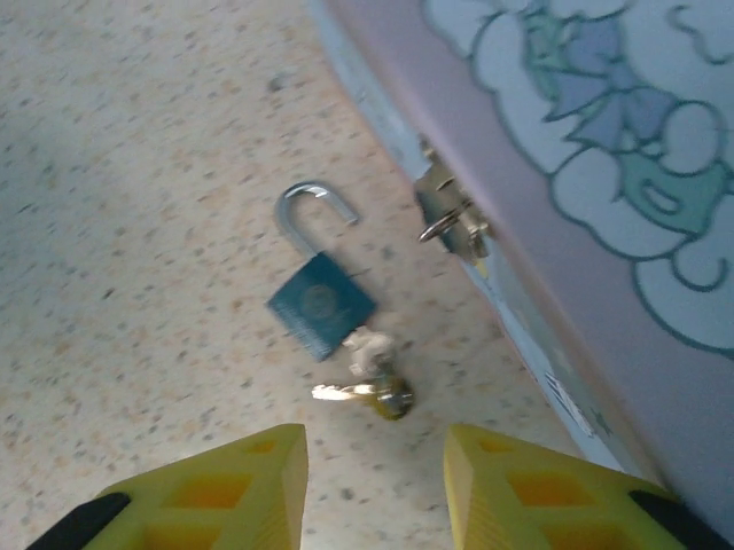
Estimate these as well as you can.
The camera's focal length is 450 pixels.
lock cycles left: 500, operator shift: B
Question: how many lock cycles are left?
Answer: There are 500 lock cycles left.

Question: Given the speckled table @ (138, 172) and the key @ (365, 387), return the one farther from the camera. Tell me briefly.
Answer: That would be the speckled table.

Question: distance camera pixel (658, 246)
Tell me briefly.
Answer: 6.1 centimeters or so.

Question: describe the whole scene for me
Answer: An open blue-green padlock with keys in it lies on a pale speckled surface. To its right is a purple and light-blue box with a cartoon print on top and a metal latch on its side. Two yellow gripper fingers show at the bottom.

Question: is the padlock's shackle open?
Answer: Yes, the shackle is open.

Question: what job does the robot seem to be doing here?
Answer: It looks like it's locking or unlocking the latched box with a padlock.

